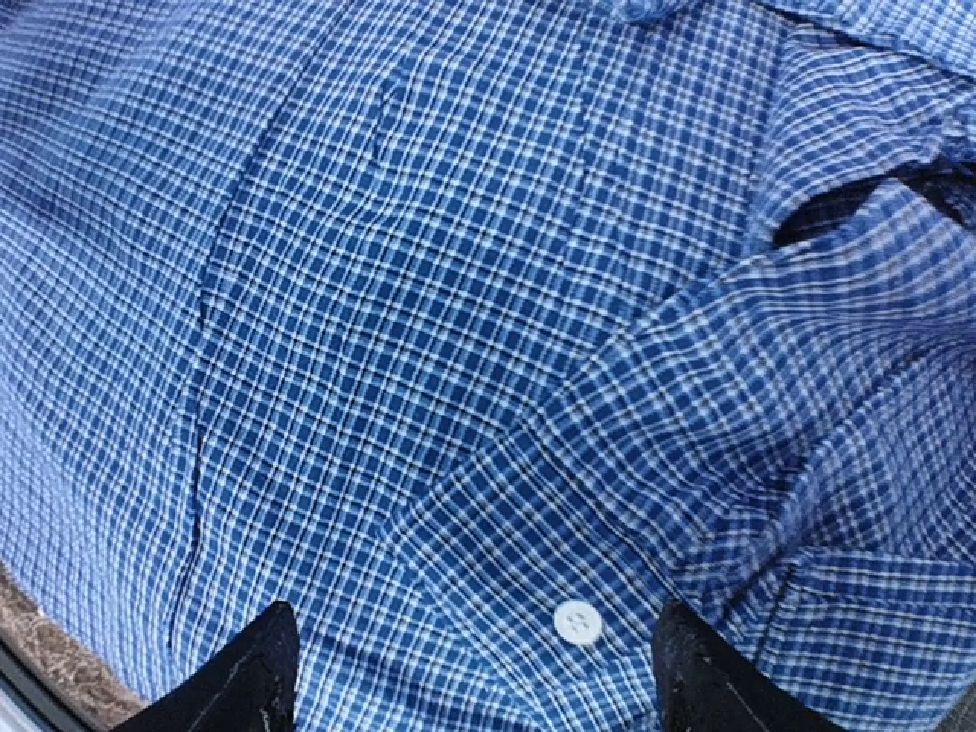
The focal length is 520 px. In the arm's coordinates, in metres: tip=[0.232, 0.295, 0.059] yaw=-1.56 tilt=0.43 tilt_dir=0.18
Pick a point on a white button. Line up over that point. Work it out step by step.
White button: at (577, 621)
Spot straight below the gripper: (489, 555)
Offset right in the picture: about 0.025 m
Offset up in the picture: about -0.019 m
Picture right, in the arm's axes = (cos(yaw), sin(yaw)) = (cos(-1.56), sin(-1.56)) = (0.011, -1.000)
Picture up, in the arm's axes = (-sin(yaw), cos(yaw)) = (1.000, 0.011)
Move = offset right * picture right + offset up * picture up = 0.025 * (0.011, -1.000) + (-0.019) * (1.000, 0.011) = (-0.019, -0.025) m
Goal = tip + move = (0.232, 0.295) + (-0.019, -0.025) = (0.213, 0.270) m
Distance to move = sqrt((-0.019)^2 + (-0.025)^2) = 0.031 m
Lined up before moving (within 0.02 m)? 0.031 >= 0.02, so no
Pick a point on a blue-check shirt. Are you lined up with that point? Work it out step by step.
Blue-check shirt: at (429, 324)
Spot straight below the gripper: (489, 555)
Offset right in the picture: about -0.016 m
Offset up in the picture: about 0.062 m
Picture right, in the arm's axes = (cos(yaw), sin(yaw)) = (cos(-1.56), sin(-1.56)) = (0.011, -1.000)
Picture up, in the arm's axes = (-sin(yaw), cos(yaw)) = (1.000, 0.011)
Move = offset right * picture right + offset up * picture up = -0.016 * (0.011, -1.000) + 0.062 * (1.000, 0.011) = (0.062, 0.017) m
Goal = tip + move = (0.232, 0.295) + (0.062, 0.017) = (0.294, 0.312) m
Distance to move = sqrt(0.062^2 + 0.017^2) = 0.064 m
Lined up (within 0.02 m)? 0.064 >= 0.02, so no
